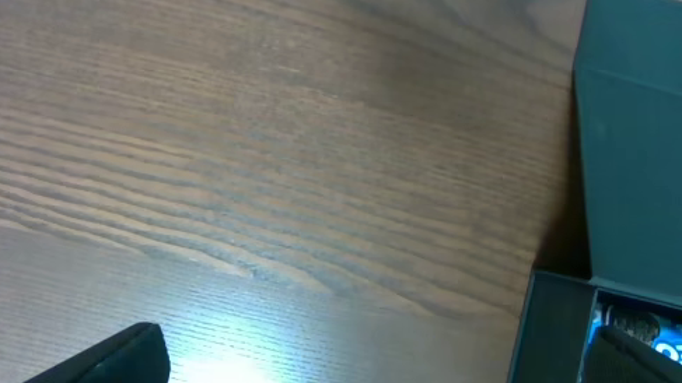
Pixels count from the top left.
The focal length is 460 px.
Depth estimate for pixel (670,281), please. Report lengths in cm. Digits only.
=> 25.9
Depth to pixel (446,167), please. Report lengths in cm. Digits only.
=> 33.8
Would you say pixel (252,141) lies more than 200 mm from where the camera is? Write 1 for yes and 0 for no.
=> 1
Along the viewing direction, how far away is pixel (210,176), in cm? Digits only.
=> 33.5
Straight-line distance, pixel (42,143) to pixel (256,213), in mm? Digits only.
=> 158
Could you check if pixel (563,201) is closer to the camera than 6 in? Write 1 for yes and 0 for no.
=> 0
